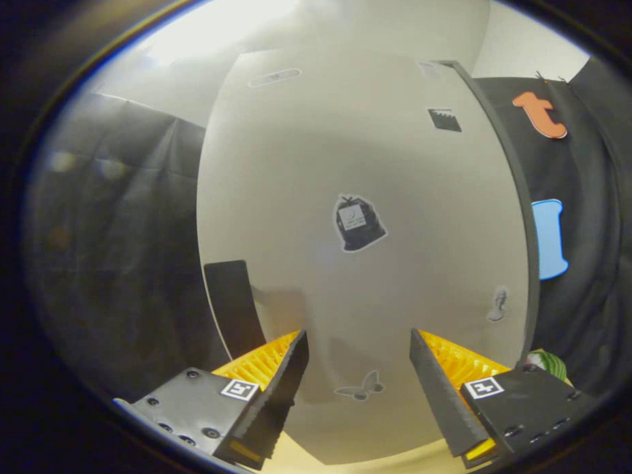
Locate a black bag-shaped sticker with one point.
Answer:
(357, 224)

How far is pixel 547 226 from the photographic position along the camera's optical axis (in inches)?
16.97

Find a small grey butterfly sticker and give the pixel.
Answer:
(362,387)

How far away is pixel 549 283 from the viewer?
424 millimetres

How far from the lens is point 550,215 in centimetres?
42.3

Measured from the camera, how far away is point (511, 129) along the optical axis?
18.68 inches

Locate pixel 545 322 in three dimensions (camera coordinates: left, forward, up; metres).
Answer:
(-0.799, 0.414, -0.359)

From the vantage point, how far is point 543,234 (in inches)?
17.55

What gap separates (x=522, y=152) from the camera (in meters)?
0.467

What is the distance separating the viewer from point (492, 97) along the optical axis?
1.632 ft

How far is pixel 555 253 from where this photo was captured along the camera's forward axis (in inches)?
16.20

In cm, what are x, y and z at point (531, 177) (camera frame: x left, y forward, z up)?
(-70.0, 45.8, 24.9)

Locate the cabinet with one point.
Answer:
(516, 194)
